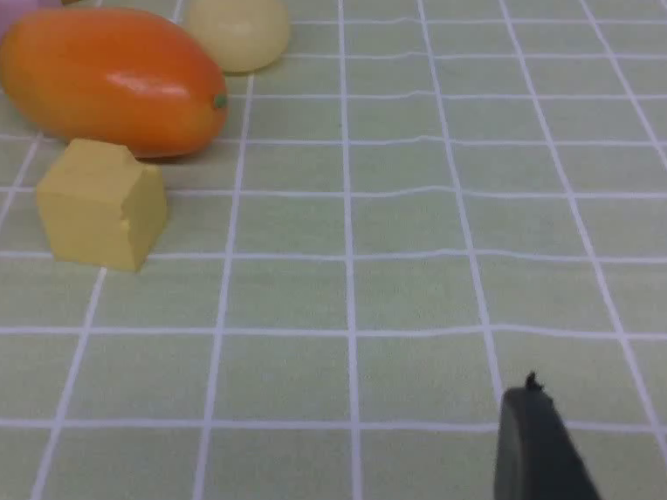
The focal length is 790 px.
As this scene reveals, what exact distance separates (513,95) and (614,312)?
14.7 cm

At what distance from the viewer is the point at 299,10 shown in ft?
1.526

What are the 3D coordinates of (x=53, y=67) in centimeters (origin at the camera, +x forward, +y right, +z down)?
(32.8, -11.7, -7.6)

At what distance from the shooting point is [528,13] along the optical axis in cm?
46.4

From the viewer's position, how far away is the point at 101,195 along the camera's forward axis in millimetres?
284

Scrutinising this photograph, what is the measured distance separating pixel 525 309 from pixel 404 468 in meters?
0.082

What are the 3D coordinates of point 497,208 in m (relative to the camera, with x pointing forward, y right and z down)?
(0.334, 0.068, -0.017)

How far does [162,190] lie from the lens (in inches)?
12.35

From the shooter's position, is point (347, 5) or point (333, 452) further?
point (347, 5)

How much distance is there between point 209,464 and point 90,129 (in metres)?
0.161

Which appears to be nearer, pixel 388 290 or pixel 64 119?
pixel 388 290

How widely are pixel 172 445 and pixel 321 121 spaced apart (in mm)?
188

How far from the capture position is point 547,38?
0.443 meters

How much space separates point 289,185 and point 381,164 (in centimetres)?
4.4

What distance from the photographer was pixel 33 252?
31.1cm

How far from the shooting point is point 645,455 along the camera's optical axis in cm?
24.7

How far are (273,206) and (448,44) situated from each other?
0.546 feet

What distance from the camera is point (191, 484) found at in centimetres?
23.7

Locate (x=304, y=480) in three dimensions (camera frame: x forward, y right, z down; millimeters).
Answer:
(239, -9, 70)

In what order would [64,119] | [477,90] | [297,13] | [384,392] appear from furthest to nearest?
[297,13] > [477,90] > [64,119] > [384,392]

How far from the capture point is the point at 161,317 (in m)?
0.286

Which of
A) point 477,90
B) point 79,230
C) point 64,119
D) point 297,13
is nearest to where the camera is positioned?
point 79,230
